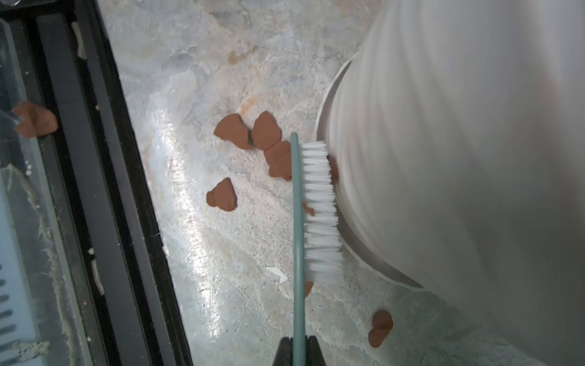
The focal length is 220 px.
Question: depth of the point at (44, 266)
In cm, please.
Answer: 17.1

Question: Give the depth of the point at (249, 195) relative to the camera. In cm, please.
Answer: 19.0

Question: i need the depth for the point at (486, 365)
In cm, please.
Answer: 23.7

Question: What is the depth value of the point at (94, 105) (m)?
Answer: 0.174

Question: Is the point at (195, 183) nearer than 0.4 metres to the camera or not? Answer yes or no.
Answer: Yes.

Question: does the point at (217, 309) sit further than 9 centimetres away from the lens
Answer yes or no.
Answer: Yes.

